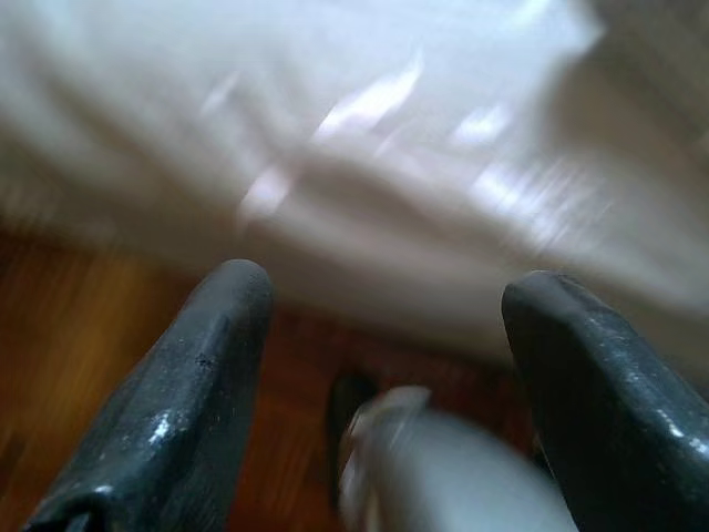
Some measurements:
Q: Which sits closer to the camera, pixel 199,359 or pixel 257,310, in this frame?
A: Pixel 199,359
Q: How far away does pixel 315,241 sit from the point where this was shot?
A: 25.0 cm
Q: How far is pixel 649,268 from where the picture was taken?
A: 23.7 cm
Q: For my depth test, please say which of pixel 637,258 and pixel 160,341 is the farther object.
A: Pixel 637,258
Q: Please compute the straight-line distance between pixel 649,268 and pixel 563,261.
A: 4.7 cm
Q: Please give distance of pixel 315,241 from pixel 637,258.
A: 17.5 cm
